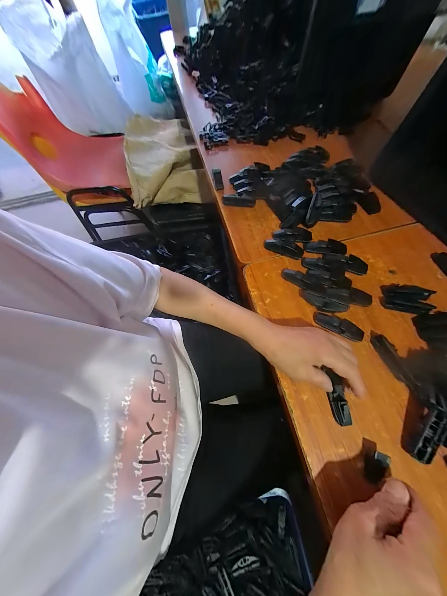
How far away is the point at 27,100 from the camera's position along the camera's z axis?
2.310ft

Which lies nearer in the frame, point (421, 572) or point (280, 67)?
point (421, 572)

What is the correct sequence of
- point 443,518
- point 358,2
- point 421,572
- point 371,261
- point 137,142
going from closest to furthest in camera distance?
point 421,572, point 443,518, point 371,261, point 358,2, point 137,142

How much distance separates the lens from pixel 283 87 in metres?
0.523

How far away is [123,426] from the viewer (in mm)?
195

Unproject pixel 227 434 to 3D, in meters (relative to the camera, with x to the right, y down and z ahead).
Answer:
(0.008, 0.271, 0.376)

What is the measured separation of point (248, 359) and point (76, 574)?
0.362 metres

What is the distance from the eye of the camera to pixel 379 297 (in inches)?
13.28

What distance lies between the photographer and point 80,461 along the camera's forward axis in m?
0.149

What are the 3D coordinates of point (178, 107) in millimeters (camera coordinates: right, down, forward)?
(-249, -1044, 1043)

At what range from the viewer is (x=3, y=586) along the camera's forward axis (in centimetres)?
10.3

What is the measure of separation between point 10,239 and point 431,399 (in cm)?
49.0

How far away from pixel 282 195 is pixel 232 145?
23.4 centimetres

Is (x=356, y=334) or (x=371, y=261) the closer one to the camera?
(x=356, y=334)

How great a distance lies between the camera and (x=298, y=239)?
1.223 feet

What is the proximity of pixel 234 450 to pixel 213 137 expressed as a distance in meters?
0.737

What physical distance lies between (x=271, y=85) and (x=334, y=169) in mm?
338

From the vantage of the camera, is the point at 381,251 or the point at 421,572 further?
the point at 381,251

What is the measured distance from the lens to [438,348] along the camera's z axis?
294mm

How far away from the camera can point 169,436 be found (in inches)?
9.37

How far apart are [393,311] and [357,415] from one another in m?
0.186

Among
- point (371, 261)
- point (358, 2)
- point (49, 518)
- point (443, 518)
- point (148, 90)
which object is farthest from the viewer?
point (148, 90)

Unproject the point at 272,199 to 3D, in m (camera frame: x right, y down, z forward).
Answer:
(0.110, -0.220, 0.426)
